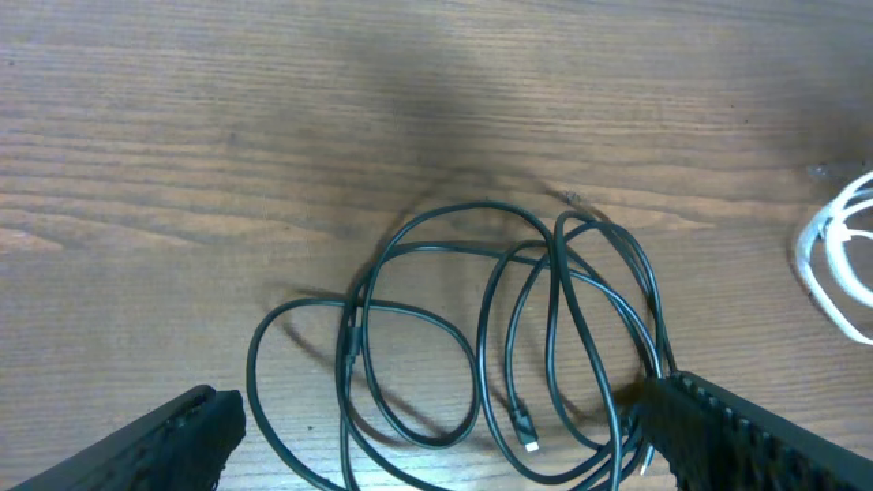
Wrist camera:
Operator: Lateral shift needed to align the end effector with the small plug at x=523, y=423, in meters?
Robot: right by 0.053m
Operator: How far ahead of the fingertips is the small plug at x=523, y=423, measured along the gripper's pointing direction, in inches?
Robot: roughly 5.1in
